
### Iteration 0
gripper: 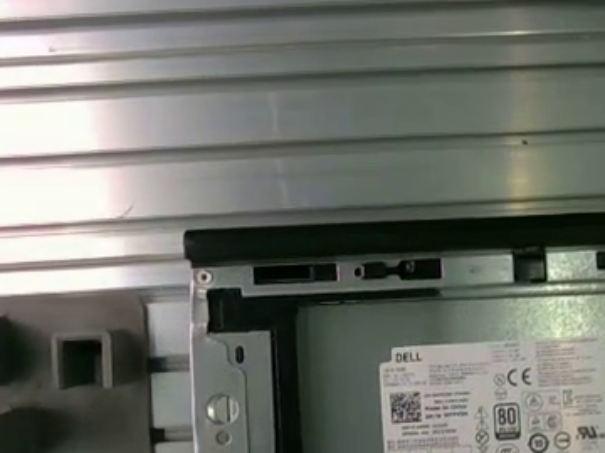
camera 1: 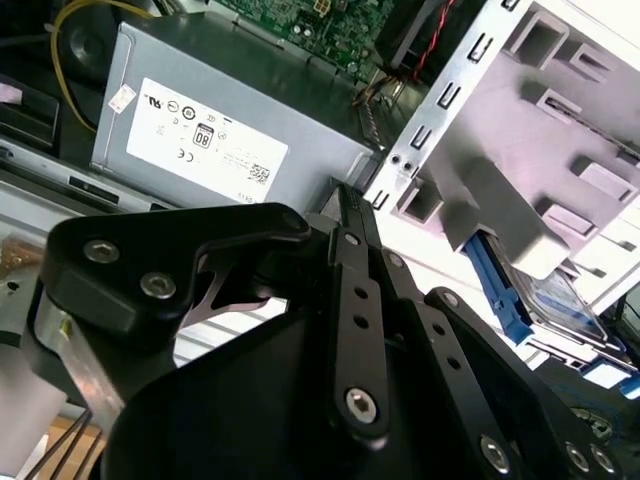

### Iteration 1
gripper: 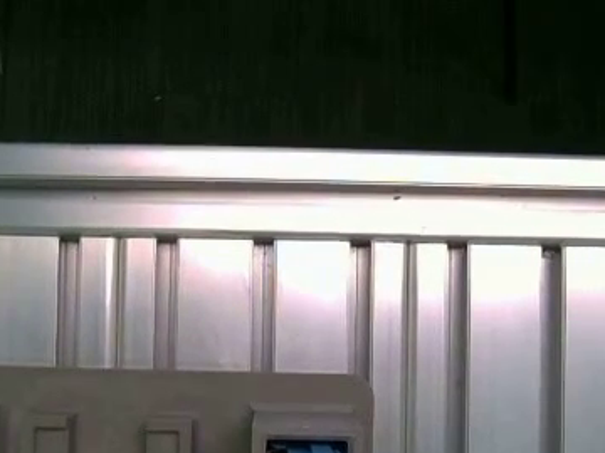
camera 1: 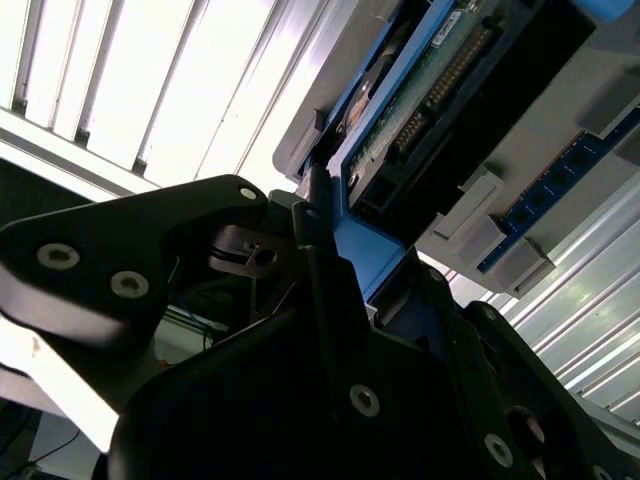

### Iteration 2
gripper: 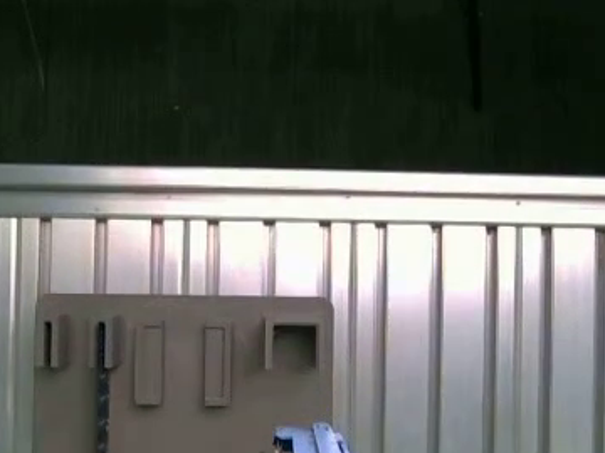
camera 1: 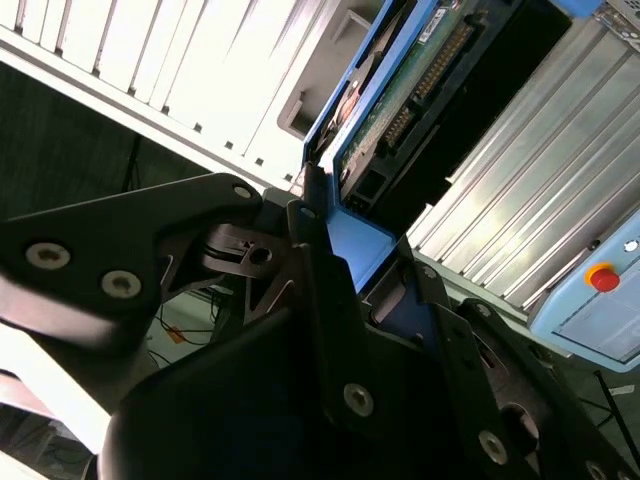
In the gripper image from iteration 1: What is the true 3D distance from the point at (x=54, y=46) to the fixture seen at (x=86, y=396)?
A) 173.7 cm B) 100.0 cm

B) 100.0 cm

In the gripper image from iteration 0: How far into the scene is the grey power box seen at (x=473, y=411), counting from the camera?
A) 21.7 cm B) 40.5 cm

A) 21.7 cm

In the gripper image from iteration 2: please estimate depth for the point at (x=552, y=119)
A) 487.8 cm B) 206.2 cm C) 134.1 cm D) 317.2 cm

C) 134.1 cm

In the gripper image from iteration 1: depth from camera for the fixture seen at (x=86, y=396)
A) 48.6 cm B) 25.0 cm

B) 25.0 cm

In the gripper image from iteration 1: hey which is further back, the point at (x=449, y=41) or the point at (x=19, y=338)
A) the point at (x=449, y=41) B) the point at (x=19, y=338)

A) the point at (x=449, y=41)

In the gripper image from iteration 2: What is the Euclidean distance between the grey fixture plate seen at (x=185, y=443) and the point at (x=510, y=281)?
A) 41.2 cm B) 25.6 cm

B) 25.6 cm

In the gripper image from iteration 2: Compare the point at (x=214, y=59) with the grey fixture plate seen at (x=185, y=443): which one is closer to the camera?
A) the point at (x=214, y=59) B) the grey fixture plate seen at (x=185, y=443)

B) the grey fixture plate seen at (x=185, y=443)

